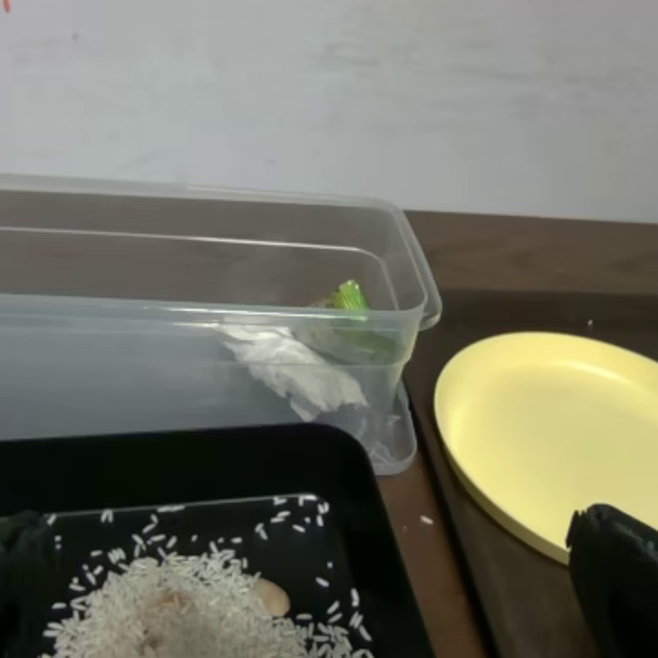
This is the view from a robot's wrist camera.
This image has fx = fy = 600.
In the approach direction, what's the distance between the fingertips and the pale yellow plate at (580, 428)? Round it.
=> Estimated 22 centimetres.
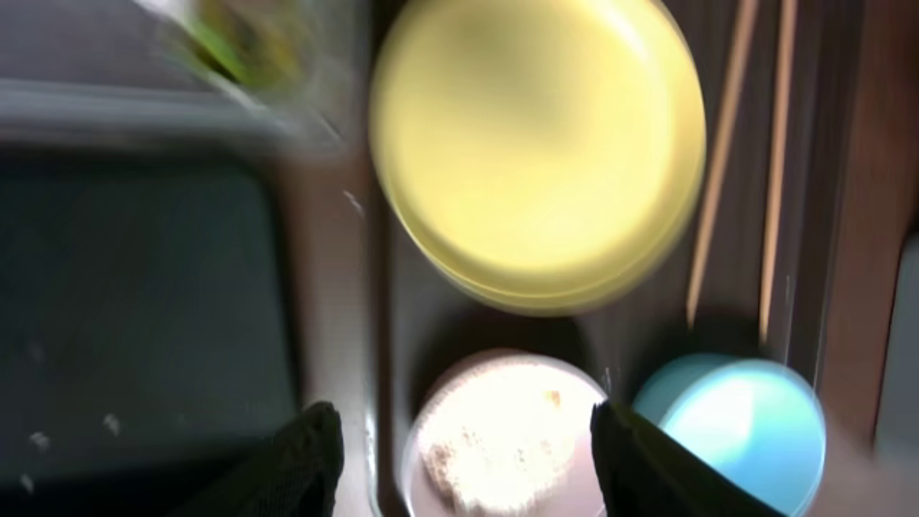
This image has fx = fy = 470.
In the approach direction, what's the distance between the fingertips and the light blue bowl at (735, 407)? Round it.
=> Estimated 17 centimetres.
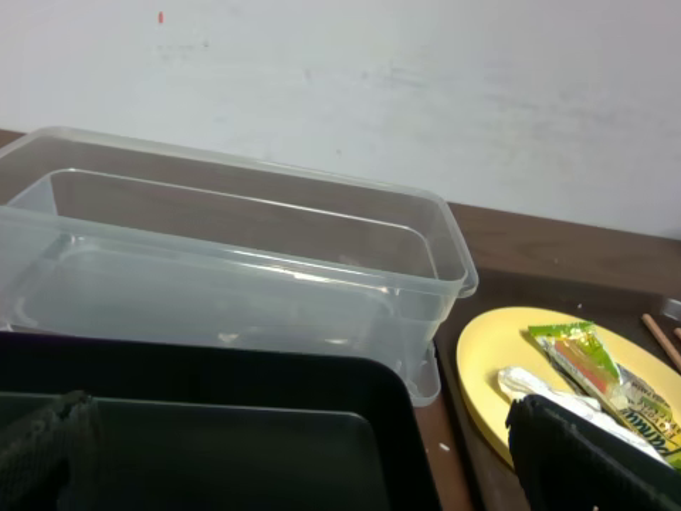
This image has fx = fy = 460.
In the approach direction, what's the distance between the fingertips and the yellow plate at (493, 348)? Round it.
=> Estimated 22 centimetres.
